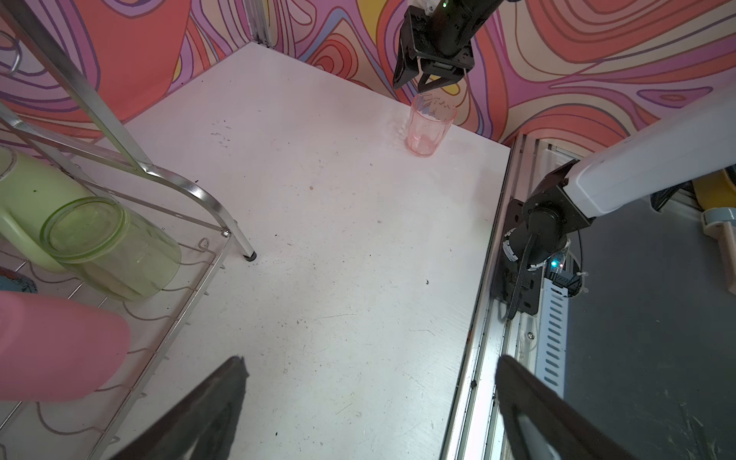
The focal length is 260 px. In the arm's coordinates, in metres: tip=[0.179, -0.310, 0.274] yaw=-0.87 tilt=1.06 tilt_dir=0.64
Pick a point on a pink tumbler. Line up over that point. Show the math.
Pink tumbler: pixel (65, 342)
Spot straight below the gripper: (344, 401)
Error right in the picture ≈ -0.232 m
Error up in the picture ≈ 0.036 m
Picture right, in the arm's axes = (cos(yaw), sin(yaw)) = (cos(-0.87), sin(-0.87)) = (0.645, -0.764)
Picture up, in the arm's axes = (-sin(yaw), cos(yaw)) = (0.764, 0.645)
Move = error right × picture right + error up × picture up = -0.232 × (0.645, -0.764) + 0.036 × (0.764, 0.645) = (-0.122, 0.200) m
Target = tip + move = (0.179, -0.310) + (-0.122, 0.200) = (0.057, -0.110) m
Length of the move = √((-0.122)² + 0.200²) = 0.234 m
Already lined up (within 0.02 m)? 0.234 ≥ 0.02, so no
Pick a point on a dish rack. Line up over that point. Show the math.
Dish rack: pixel (73, 428)
Spot straight below the gripper: (344, 401)
Error right in the picture ≈ -0.289 m
Error up in the picture ≈ -0.020 m
Picture right, in the arm's axes = (cos(yaw), sin(yaw)) = (cos(-0.87), sin(-0.87)) = (0.645, -0.764)
Picture up, in the arm's axes = (-sin(yaw), cos(yaw)) = (0.764, 0.645)
Move = error right × picture right + error up × picture up = -0.289 × (0.645, -0.764) + (-0.020) × (0.764, 0.645) = (-0.202, 0.208) m
Target = tip + move = (0.179, -0.310) + (-0.202, 0.208) = (-0.023, -0.102) m
Length of the move = √((-0.202)² + 0.208²) = 0.290 m
Already lined up (within 0.02 m)? 0.290 ≥ 0.02, so no
